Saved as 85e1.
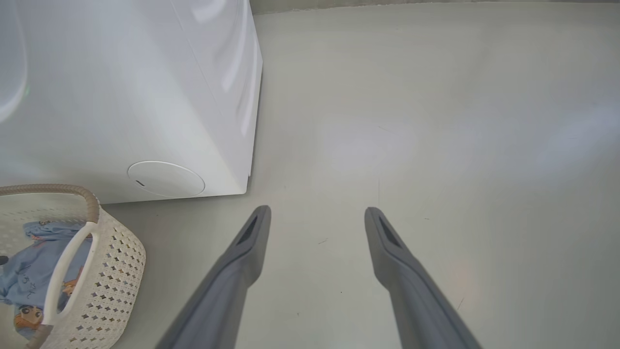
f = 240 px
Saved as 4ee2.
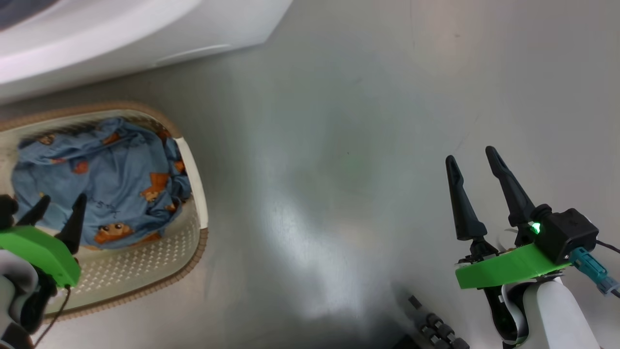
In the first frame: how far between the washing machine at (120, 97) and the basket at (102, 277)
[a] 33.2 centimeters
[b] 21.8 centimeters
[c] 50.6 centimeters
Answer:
[b]
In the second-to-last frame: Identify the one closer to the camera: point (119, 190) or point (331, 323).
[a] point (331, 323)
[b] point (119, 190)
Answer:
[a]
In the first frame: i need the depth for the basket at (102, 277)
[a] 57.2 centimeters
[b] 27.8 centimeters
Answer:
[b]
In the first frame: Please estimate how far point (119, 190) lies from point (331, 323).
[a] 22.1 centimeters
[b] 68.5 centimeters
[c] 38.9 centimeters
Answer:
[c]
